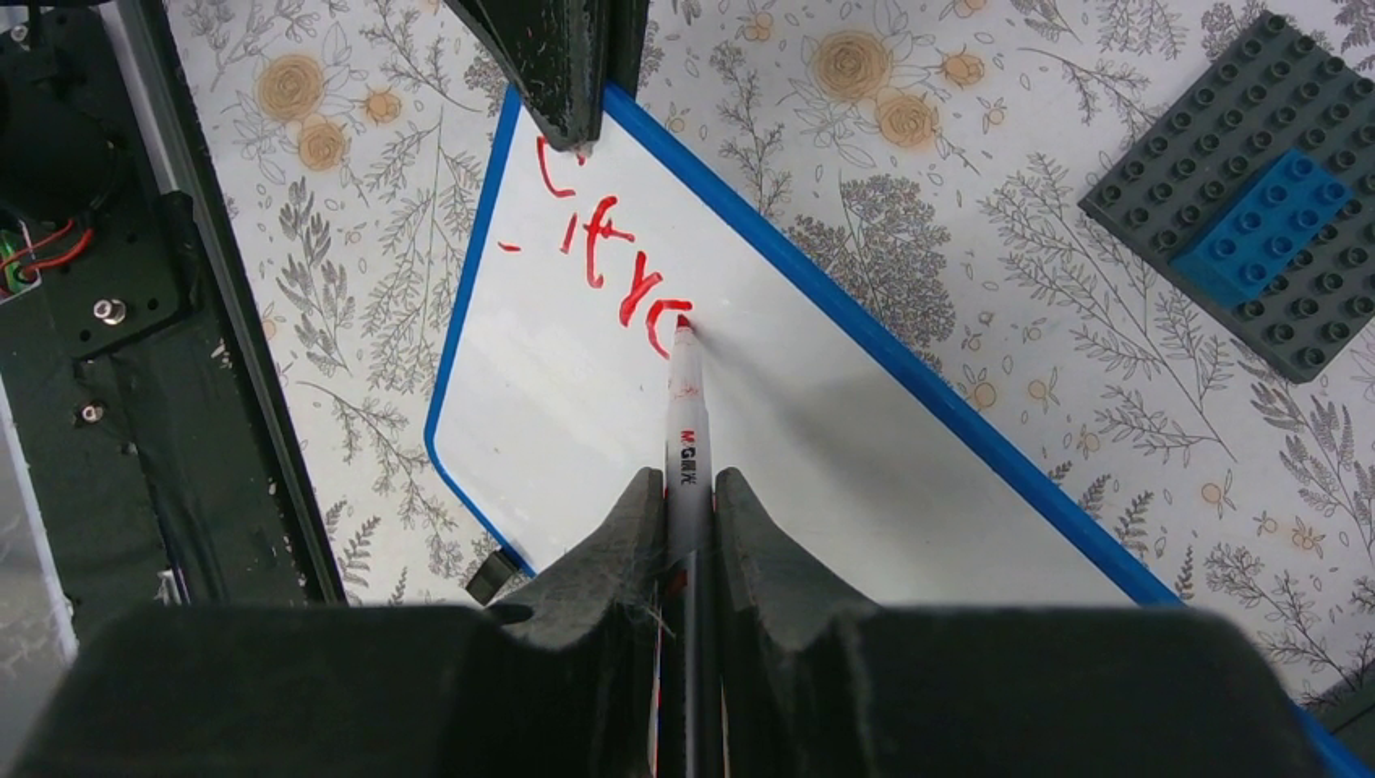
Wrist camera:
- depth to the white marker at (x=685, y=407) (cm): 16
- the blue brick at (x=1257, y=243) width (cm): 3
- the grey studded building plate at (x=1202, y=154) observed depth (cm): 32
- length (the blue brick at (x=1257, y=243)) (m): 0.07
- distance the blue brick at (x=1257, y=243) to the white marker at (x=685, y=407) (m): 0.29
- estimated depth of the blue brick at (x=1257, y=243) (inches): 12
